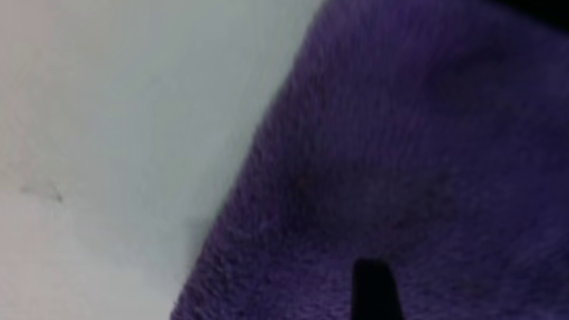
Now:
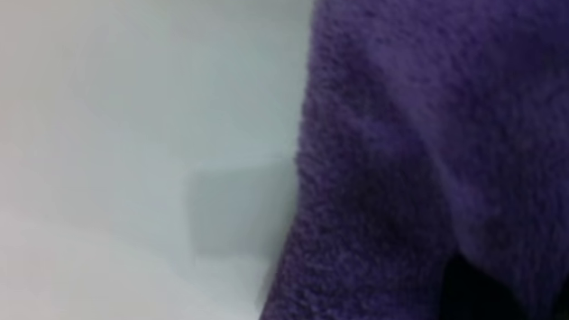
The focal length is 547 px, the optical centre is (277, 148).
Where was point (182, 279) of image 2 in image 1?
out of view
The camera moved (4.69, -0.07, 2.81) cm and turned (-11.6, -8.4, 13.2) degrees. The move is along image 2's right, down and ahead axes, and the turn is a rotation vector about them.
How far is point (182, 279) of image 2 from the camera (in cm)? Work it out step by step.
Same point in image 1: out of view, so can't triangulate
Depth by eye: about 14.1 cm
